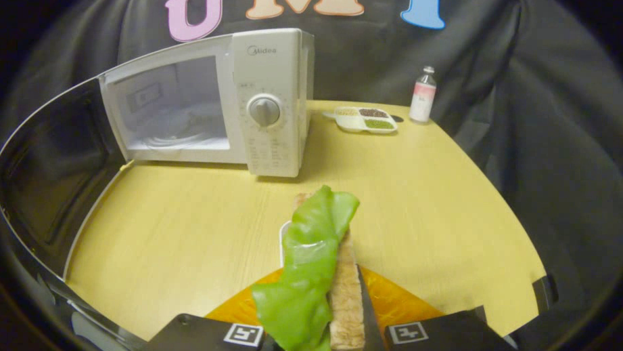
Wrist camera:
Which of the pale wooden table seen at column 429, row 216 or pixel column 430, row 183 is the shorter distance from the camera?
The pale wooden table seen at column 429, row 216.
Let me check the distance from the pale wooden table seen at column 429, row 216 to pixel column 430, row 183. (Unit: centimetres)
8.9 cm.
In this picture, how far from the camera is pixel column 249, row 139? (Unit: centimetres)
30.0 cm.
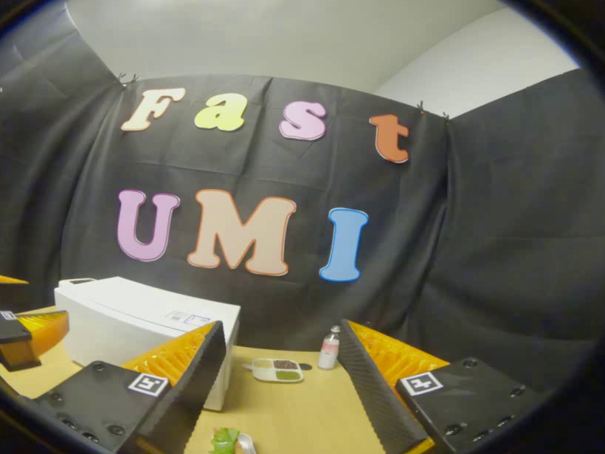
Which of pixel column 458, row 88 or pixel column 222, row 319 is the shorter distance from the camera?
Pixel column 222, row 319.
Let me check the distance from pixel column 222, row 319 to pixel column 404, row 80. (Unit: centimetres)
228.2 cm.
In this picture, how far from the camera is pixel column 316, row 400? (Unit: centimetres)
47.8 cm.
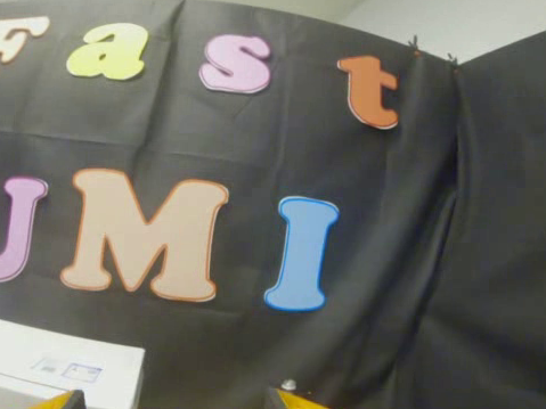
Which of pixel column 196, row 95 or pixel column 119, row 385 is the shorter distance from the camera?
Pixel column 119, row 385.
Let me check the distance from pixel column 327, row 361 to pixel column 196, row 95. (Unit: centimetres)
83.9 cm.
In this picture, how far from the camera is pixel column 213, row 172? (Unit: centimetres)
85.7 cm.
